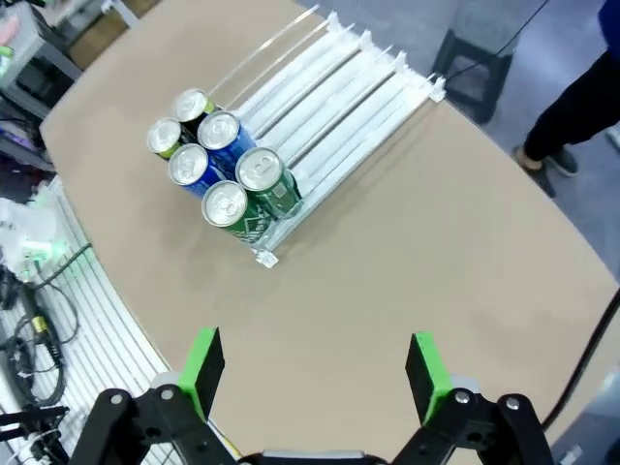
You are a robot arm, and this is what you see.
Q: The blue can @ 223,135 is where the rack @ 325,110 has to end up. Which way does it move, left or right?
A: left
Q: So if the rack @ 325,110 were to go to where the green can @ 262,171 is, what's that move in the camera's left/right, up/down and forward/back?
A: 3.0 inches left, 5.0 inches down, 5.8 inches back
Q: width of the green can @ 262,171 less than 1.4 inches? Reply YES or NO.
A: NO
